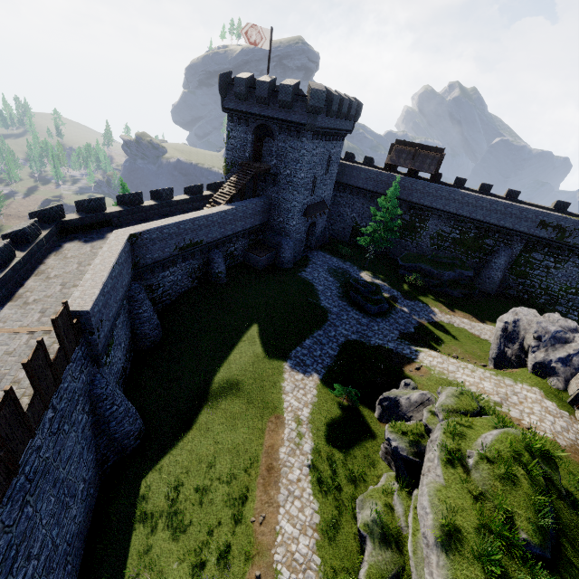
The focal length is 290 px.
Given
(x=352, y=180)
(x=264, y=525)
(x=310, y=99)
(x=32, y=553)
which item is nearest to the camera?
(x=32, y=553)

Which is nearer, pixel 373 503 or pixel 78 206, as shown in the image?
pixel 373 503

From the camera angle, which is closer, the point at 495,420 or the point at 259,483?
the point at 495,420

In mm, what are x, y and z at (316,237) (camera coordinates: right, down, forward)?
(3578, -6974, 38812)

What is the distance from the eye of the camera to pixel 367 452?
15406 millimetres

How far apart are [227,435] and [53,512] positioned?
7993 millimetres

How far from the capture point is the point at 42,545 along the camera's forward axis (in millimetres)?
9367

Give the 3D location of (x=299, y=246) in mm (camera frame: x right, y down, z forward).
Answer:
(1250, -5163, 34781)

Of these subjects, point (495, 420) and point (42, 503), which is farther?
point (495, 420)

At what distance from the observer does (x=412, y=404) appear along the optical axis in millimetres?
16078

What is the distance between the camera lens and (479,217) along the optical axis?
34000 millimetres

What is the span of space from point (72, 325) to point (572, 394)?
24.8m

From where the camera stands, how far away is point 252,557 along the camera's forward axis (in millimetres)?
11656

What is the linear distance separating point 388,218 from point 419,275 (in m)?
7.52

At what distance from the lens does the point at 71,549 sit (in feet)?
37.3

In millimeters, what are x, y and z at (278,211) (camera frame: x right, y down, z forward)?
(-1235, -8549, 31625)

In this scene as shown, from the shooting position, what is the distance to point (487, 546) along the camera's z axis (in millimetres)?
8828

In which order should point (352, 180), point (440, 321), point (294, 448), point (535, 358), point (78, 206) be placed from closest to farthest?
1. point (294, 448)
2. point (535, 358)
3. point (78, 206)
4. point (440, 321)
5. point (352, 180)

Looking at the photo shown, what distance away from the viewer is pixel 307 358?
20.8 m

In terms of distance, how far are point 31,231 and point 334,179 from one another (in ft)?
100

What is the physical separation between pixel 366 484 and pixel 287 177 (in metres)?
26.3

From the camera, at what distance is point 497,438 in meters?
11.2

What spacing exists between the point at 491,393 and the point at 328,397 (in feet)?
29.7
